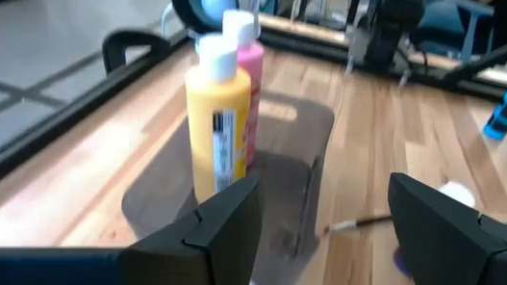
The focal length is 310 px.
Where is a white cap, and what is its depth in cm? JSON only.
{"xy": [239, 19], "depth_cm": 27.3}
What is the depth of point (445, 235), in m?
0.071
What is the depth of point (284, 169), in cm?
37.2
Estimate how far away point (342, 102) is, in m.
0.523
